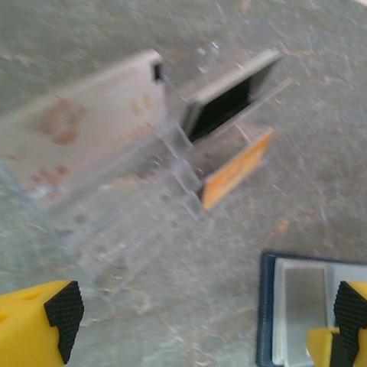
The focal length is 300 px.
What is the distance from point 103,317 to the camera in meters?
0.230

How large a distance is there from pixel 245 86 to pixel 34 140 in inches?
5.44

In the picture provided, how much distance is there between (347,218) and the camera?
343 millimetres

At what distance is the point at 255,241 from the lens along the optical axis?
291mm

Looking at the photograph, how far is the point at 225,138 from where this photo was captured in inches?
11.79

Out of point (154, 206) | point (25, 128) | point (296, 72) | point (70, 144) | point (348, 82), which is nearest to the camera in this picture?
point (25, 128)

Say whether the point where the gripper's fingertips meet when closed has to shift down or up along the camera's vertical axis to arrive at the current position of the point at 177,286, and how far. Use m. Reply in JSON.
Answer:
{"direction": "down", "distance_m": 0.052}

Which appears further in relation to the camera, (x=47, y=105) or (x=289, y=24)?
(x=289, y=24)

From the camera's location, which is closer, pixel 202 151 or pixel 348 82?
pixel 202 151

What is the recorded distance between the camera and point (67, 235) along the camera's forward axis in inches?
9.06

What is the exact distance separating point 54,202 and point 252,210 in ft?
0.627

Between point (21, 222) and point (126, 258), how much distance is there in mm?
80

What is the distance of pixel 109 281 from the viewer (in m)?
0.235

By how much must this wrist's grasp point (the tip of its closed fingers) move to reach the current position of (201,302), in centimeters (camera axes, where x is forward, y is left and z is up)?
(16.6, -0.8, -6.8)

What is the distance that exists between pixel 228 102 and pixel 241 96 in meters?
0.016

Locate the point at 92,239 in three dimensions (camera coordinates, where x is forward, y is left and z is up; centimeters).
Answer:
(23.6, 6.9, -4.3)

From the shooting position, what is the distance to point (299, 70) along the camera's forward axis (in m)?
0.361

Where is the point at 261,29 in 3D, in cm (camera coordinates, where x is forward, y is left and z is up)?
(34.9, -9.3, 18.3)

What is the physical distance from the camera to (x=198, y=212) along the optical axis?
274 mm

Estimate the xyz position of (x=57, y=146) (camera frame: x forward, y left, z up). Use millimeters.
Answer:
(150, 61, 18)

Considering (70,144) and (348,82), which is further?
(348,82)

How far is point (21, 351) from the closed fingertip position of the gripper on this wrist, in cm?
5.0

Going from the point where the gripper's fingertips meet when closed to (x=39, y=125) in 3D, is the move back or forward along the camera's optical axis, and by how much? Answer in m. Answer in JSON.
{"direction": "forward", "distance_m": 0.045}

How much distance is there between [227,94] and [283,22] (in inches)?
9.51

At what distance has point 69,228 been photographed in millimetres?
232

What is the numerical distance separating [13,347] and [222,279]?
0.223 metres

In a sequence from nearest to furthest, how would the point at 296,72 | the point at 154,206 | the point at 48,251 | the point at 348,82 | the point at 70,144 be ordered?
the point at 70,144
the point at 48,251
the point at 154,206
the point at 296,72
the point at 348,82
